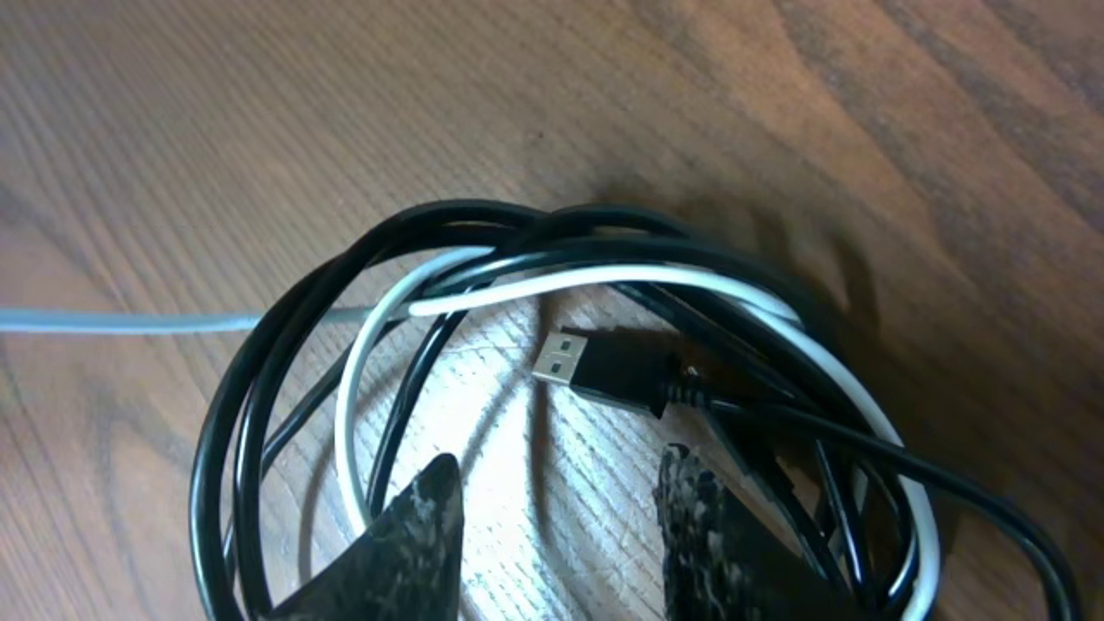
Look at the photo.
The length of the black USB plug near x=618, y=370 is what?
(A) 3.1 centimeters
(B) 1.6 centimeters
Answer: (A)
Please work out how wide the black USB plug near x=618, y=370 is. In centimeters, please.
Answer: 1.6 centimeters
